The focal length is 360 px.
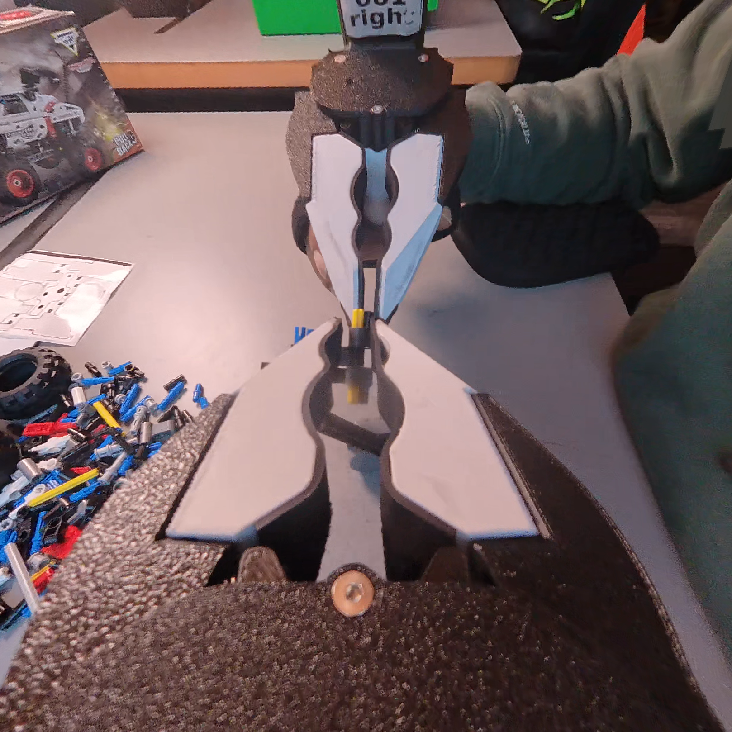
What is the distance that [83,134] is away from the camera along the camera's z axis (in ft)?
1.429

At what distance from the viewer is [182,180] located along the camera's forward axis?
1.494ft

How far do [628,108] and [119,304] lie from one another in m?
0.472

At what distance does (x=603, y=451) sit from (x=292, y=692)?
0.251 m

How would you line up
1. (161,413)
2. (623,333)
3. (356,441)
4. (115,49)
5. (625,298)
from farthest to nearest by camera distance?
(115,49)
(625,298)
(623,333)
(161,413)
(356,441)

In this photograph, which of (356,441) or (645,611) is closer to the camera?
(645,611)

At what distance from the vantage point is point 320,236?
0.541 ft

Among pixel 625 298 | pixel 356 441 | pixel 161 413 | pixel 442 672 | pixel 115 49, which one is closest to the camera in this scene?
pixel 442 672

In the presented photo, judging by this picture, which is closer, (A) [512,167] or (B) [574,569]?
(B) [574,569]

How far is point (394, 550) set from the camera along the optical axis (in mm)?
203

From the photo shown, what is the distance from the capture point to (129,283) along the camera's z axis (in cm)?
34.7

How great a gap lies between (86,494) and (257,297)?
0.630ft

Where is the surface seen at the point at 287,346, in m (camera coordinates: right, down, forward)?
(-0.065, -0.016, 0.299)

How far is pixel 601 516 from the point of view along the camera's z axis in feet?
0.221

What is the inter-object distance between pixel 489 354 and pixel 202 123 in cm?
56.8

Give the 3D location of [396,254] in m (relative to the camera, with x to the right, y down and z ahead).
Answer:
(0.013, -0.049, 0.158)

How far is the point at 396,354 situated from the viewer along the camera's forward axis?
0.114 metres

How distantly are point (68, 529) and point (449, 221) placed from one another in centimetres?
28.9

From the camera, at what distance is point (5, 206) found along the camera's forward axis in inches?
15.88

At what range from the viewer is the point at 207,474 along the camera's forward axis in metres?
0.074

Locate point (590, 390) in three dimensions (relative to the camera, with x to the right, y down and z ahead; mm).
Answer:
(160, 17, 262)

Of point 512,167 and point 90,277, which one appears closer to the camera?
point 512,167

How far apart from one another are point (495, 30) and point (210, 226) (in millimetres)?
545
